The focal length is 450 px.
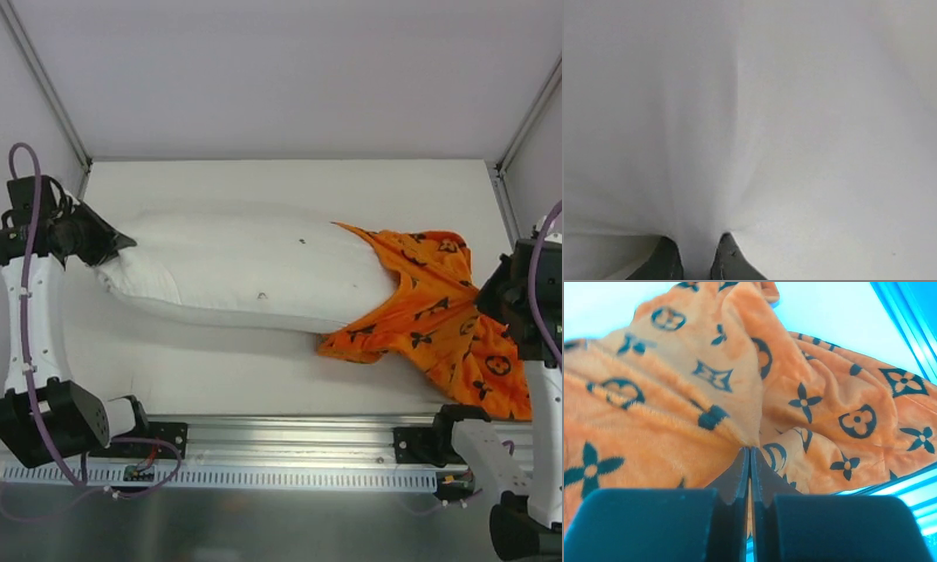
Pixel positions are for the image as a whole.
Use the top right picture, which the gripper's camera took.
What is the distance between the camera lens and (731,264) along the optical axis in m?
0.099

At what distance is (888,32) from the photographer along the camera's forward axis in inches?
23.89

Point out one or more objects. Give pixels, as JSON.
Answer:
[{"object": "white fabric", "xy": [713, 103]}]

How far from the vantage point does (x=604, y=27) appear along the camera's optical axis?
15.9 cm

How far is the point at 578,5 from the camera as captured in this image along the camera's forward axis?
6.44 inches

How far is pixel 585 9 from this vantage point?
162 mm

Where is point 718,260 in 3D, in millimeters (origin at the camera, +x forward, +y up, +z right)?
(104, -28, -8)

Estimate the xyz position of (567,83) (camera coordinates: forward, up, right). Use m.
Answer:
(0.152, 0.020, -0.064)

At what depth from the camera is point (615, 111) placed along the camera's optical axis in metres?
0.145

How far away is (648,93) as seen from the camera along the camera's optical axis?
0.489 feet

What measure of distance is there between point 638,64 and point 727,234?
0.225 ft

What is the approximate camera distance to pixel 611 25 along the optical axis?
16.0cm

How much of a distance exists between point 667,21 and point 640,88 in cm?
2.9
